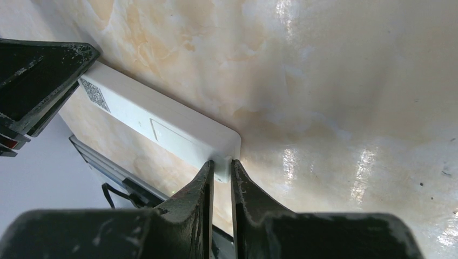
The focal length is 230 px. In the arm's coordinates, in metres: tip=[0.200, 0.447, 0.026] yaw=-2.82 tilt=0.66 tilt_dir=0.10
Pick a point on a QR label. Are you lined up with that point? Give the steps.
QR label: at (93, 91)
Where the gripper would land if it went straight down: (235, 150)
Offset right in the image ≈ -0.123 m
Offset up in the image ≈ 0.011 m
Image right, in the arm's axes = (cos(yaw), sin(yaw)) = (cos(-2.82), sin(-2.82)) = (-0.949, -0.316)
Image up, in the arm's axes = (-sin(yaw), cos(yaw)) = (0.316, -0.949)
Move = offset right · image right + offset up · image up = -0.123 · (-0.949, -0.316) + 0.011 · (0.316, -0.949) = (0.120, 0.028) m
Target = tip + move = (0.200, 0.447) + (0.120, 0.028) = (0.320, 0.475) m
Length of the move = √(0.120² + 0.028²) = 0.123 m
Lined up (within 0.02 m)? 0.123 ≥ 0.02, so no
